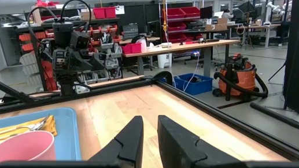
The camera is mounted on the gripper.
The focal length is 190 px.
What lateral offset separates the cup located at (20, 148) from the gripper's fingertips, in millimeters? Left by 171 mm
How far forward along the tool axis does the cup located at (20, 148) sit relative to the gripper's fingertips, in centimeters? 12.7 cm
